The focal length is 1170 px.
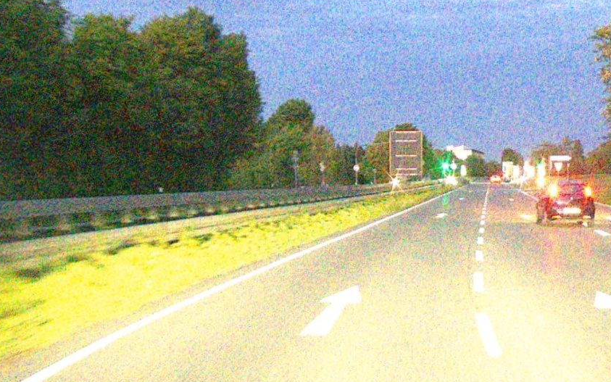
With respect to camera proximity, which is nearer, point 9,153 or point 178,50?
point 9,153

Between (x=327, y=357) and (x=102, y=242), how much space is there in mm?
5970

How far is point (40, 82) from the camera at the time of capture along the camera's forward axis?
48.2 m

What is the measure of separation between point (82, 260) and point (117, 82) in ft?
143

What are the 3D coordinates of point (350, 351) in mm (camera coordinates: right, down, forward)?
(395, 1347, 10302)

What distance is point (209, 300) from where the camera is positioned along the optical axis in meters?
14.3

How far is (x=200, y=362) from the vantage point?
9.73m

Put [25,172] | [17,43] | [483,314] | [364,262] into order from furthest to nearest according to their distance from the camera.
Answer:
[25,172]
[17,43]
[364,262]
[483,314]

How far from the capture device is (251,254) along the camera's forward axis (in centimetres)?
2083

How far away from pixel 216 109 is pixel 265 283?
59.7m

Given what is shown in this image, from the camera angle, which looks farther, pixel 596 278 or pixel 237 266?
pixel 237 266

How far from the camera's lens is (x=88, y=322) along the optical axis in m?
12.0

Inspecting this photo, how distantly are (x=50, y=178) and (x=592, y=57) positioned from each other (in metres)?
35.3

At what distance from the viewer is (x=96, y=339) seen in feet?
35.8

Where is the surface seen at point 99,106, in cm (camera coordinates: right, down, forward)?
(-1004, -397, 5873)

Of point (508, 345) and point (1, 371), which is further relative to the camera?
point (508, 345)

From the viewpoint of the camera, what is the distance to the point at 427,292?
15.7 m

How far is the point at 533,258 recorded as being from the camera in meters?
22.4

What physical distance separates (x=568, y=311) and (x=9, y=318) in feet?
21.6

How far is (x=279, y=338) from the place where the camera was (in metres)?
11.2

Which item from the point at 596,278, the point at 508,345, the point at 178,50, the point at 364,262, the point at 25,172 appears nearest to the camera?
the point at 508,345

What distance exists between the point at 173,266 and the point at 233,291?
94 centimetres

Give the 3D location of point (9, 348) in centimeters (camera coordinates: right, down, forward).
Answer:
(-242, 123, 990)
